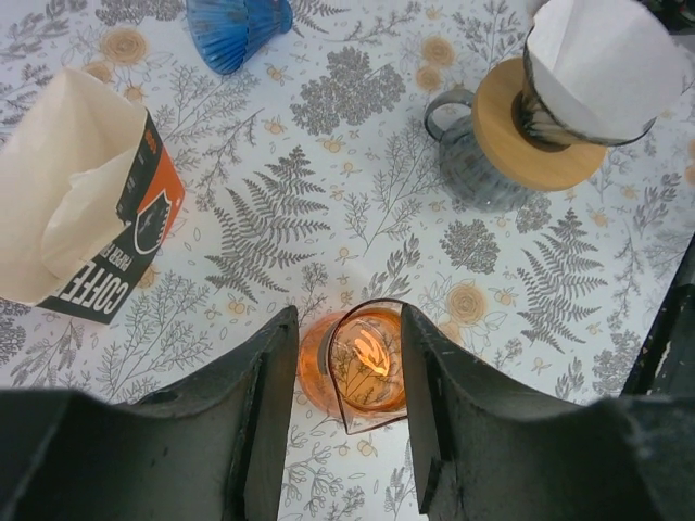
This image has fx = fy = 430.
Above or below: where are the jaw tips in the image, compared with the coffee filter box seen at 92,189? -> below
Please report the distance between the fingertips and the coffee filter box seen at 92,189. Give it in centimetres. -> 18.6 centimetres
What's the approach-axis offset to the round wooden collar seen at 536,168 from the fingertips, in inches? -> 7.6 inches
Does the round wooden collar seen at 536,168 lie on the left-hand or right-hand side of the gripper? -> right
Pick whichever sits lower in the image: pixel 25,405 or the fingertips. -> pixel 25,405
